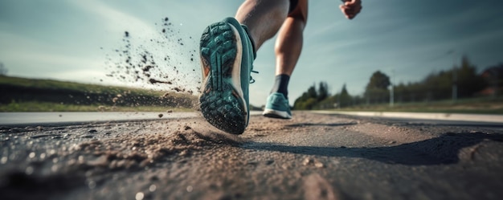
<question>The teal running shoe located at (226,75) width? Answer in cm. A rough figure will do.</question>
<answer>12 centimeters</answer>
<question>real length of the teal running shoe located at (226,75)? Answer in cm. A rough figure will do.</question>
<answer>28 centimeters</answer>
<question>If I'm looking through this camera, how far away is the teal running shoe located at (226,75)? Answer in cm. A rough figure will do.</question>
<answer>72 centimeters</answer>
